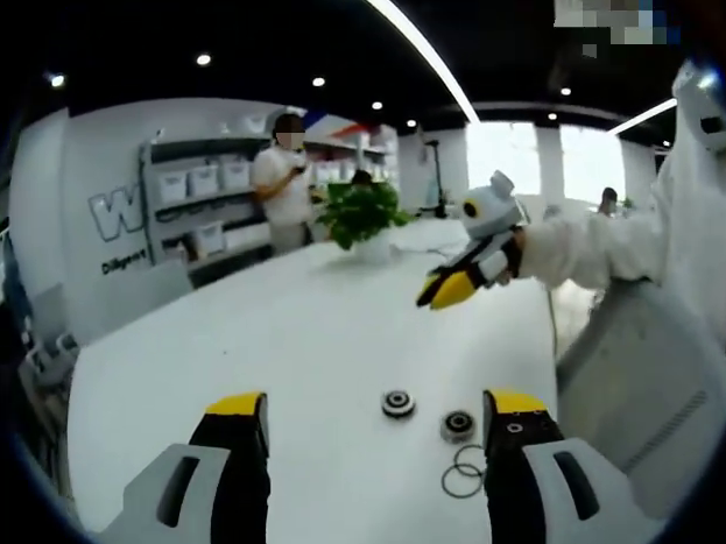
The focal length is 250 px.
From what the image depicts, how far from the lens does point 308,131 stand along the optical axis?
3180 mm

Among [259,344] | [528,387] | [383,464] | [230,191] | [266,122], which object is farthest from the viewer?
[266,122]

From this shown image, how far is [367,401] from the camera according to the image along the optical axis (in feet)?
1.018

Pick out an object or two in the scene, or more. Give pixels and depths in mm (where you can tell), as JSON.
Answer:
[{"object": "rings", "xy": [463, 468]}, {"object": "plant", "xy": [364, 210], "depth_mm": 839}]

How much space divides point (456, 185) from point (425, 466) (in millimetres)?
5319

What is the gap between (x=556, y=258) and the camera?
0.249 meters

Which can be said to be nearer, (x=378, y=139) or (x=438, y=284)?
(x=438, y=284)

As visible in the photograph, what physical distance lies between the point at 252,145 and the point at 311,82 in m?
1.669

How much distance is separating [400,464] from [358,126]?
4.469m

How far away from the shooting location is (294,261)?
44.01 inches

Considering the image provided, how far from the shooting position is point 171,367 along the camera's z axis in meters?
0.387

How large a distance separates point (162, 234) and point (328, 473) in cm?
263.4

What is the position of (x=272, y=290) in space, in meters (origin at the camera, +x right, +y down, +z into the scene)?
(-0.300, 0.060, 0.778)

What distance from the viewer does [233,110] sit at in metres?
2.209

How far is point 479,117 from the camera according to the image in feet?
13.335

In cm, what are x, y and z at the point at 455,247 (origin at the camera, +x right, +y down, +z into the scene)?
(40.5, -11.0, 103.9)

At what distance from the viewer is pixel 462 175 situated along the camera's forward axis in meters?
4.621
